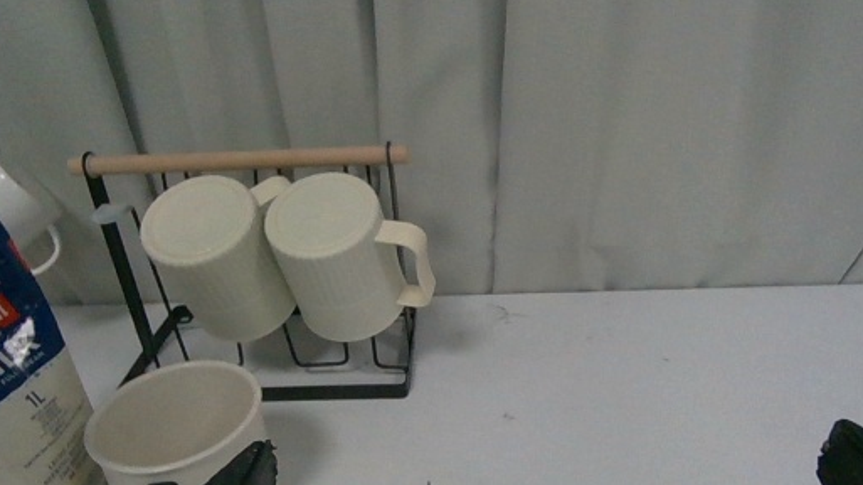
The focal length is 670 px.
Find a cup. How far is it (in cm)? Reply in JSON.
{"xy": [333, 239], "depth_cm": 41.8}
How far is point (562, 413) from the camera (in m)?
0.50
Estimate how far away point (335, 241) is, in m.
0.42
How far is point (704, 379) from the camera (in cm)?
52.7
